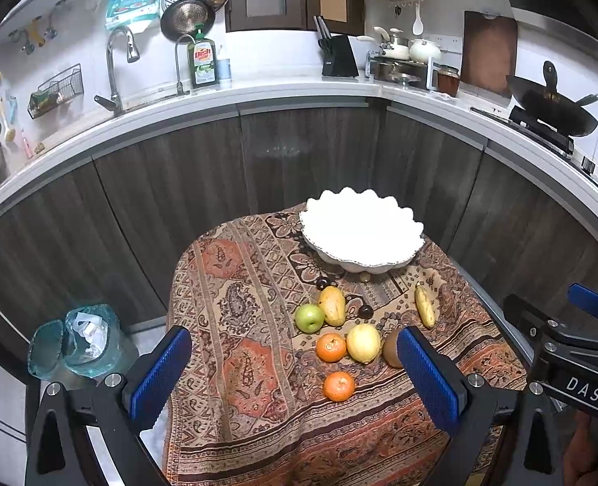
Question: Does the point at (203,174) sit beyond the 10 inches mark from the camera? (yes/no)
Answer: yes

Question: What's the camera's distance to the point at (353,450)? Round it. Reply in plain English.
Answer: The depth is 10 inches.

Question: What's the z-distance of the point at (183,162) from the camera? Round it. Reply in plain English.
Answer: That's 23 inches.

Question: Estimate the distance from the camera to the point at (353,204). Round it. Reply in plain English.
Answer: 25 inches from the camera.

